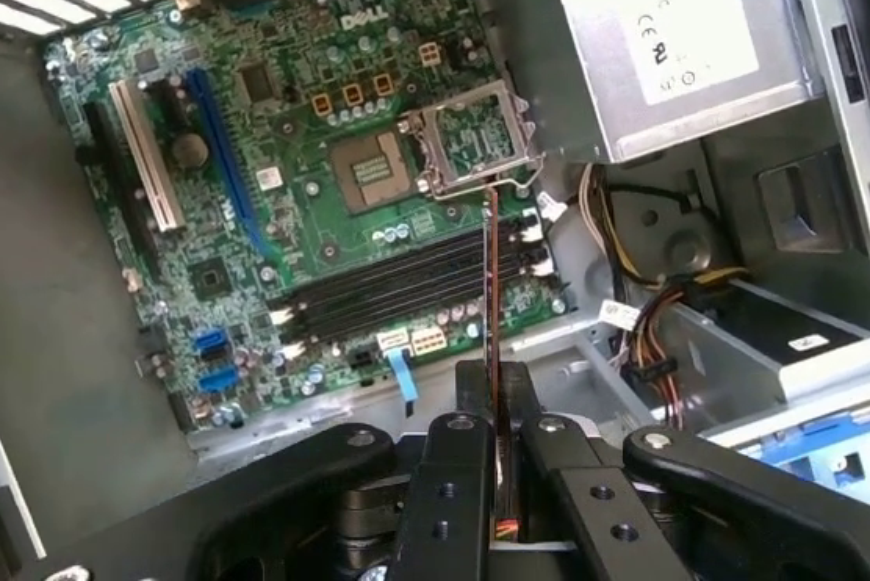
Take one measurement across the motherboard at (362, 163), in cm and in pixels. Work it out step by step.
Physical size ~ 25.0 cm
Edges: (113, 241), (525, 113)
Size in pixels = sqrt((525 - 113)**2 + (241 - 113)**2) = 431 px
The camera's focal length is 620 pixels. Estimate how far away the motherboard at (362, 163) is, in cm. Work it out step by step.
Depth = focal length * physical size / size in pixels = 620 * 25.0 / 431 = 36.0 cm
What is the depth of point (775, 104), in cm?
22.1
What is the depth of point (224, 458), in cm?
37.6
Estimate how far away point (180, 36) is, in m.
0.351
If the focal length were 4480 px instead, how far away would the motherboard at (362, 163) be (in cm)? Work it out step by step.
Depth = focal length * physical size / size in pixels = 4480 * 25.0 / 431 = 259.9 cm
